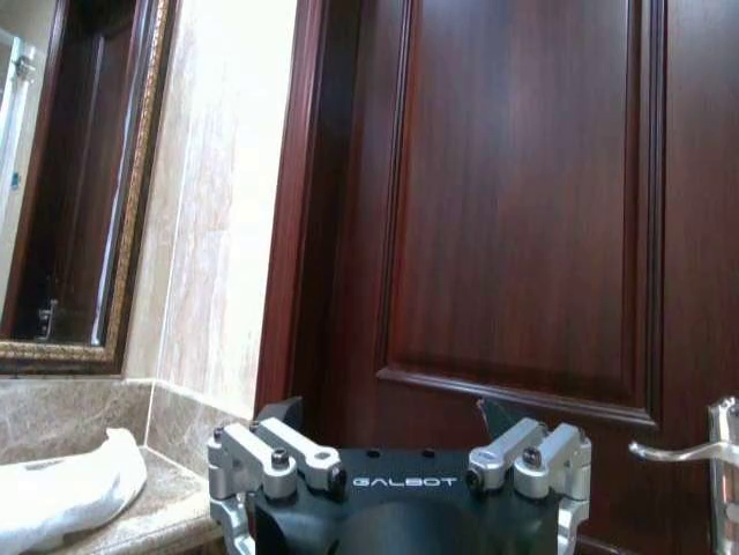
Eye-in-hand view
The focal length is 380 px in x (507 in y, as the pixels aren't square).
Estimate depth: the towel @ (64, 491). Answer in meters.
Approximately 0.483 m.
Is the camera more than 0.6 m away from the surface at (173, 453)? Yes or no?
Yes.
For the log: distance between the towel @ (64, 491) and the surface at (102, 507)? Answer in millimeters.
Around 64 mm, point to point.
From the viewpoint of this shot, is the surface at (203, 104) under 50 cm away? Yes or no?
No.
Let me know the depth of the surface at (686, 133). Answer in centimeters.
The depth is 49.3 cm.
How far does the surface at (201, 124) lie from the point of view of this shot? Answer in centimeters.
About 98.2 cm.
